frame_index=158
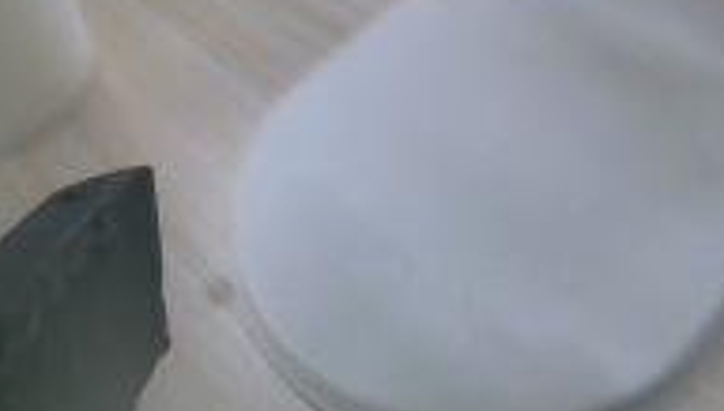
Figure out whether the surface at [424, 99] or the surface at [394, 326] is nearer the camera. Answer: The surface at [394, 326]
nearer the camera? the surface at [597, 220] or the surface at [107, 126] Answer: The surface at [597, 220]
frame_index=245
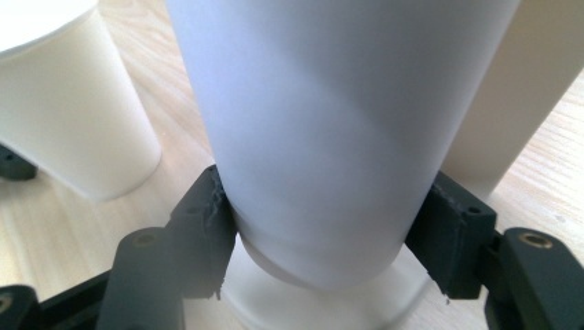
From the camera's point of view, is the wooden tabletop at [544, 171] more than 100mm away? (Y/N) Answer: Y
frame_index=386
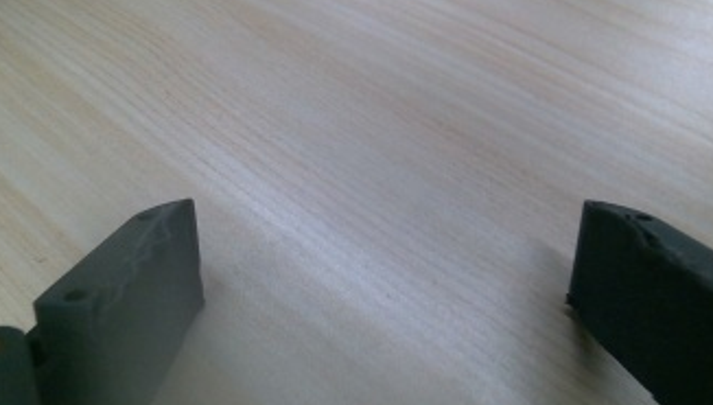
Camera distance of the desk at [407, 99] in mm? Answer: ~131mm
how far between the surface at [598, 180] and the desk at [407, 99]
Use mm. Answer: ~53mm
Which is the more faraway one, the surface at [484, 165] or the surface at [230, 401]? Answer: The surface at [484, 165]
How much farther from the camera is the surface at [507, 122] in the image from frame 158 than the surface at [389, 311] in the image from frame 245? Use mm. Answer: 60mm
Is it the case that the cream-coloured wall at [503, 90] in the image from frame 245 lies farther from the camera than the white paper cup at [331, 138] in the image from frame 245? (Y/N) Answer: Y
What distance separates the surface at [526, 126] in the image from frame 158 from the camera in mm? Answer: ~179mm
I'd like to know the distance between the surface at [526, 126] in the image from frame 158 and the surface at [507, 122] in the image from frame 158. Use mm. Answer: ~4mm
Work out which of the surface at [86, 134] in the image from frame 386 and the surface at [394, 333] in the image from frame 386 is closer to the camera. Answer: The surface at [394, 333] in the image from frame 386
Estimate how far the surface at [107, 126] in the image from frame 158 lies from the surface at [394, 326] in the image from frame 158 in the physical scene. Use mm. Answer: ~92mm
